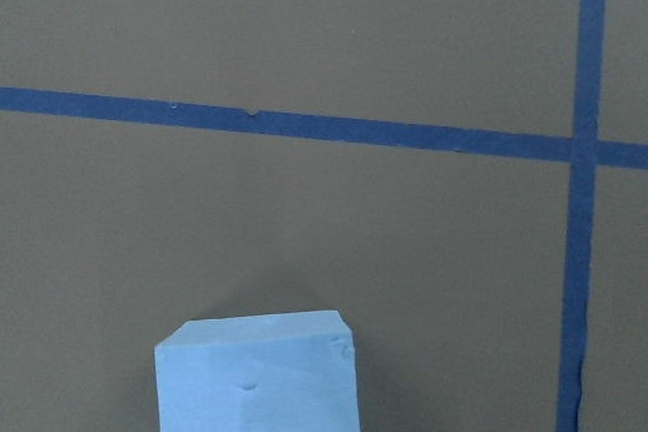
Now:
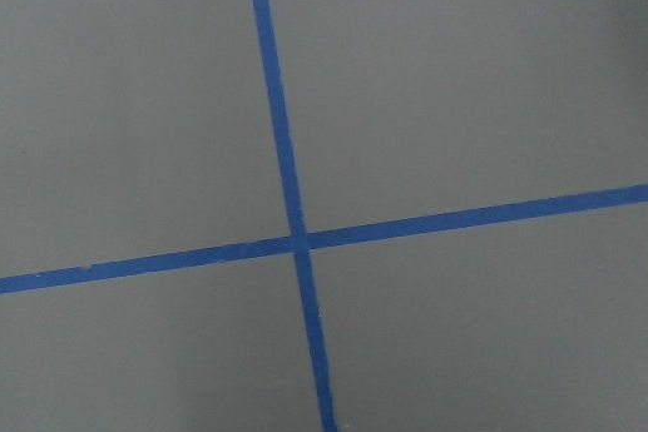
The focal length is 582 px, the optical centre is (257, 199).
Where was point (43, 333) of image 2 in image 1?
[160, 192]
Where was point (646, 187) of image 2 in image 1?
out of view
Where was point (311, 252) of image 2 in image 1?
[598, 168]
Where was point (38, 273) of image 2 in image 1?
[175, 103]
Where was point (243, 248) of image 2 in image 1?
[497, 139]
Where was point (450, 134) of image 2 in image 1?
out of view
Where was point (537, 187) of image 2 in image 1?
out of view
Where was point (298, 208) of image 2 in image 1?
[594, 100]
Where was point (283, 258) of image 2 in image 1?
[554, 168]
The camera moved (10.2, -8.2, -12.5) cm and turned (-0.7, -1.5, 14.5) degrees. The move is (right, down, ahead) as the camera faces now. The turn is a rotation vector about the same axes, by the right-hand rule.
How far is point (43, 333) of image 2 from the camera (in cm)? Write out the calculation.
In image 1: (160, 192)
Lens distortion: small
Without the rotation = (160, 192) rotated by (0.7, 1.5, -14.5) degrees = (176, 208)
Disparity in x = 176 − 43 = 133 px
Pixels from centre = 176 − 257 = -81 px
Depth = (focal length × move right − pixels from centre × move ahead) ÷ disparity = (582 × 10.2 − (-81) × (-12.5)) ÷ 133 = (5936.4 − 1012.5) ÷ 133 = 4923.9 ÷ 133 = 37.0 cm
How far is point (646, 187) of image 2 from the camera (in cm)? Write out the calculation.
In image 1: out of view, so can't triangulate
Estimated depth ≈ 33.5 cm
